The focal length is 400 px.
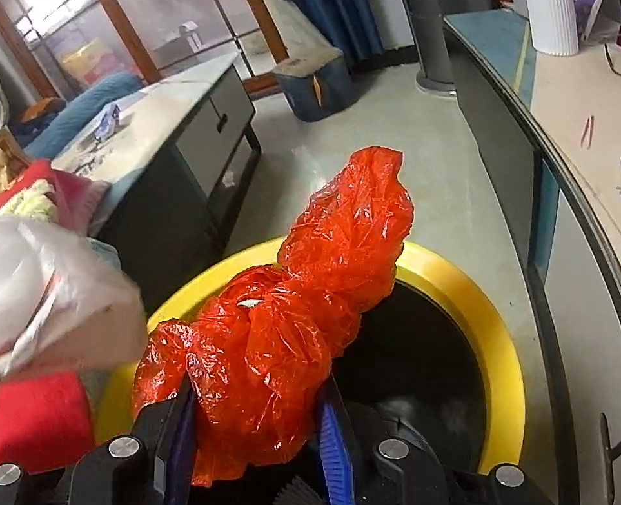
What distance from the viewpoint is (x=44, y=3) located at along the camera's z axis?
1.738m

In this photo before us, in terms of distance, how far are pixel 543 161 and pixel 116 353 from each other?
543mm

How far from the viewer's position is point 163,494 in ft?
0.207

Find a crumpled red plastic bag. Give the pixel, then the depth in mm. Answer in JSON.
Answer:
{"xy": [294, 329], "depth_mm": 108}

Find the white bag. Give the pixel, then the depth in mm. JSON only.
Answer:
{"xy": [36, 291], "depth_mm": 117}

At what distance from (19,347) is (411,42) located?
203.1 cm

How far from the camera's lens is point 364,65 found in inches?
70.55

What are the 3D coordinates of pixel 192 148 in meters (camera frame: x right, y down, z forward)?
(-0.320, -0.292, 1.038)

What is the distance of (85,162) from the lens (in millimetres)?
977

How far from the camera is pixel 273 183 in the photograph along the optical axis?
4.553 ft

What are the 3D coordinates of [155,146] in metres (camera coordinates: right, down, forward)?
(-0.362, -0.258, 0.865)

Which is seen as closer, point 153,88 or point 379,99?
point 153,88

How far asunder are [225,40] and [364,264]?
2307 millimetres

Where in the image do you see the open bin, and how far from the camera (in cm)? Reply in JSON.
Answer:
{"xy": [483, 307], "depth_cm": 21.1}

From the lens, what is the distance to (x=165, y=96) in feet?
3.919

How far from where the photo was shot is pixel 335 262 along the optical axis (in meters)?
0.132

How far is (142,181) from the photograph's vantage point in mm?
794

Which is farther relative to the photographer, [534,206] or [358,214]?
[534,206]

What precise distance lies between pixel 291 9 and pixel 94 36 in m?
1.364

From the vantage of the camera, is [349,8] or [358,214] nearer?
[358,214]
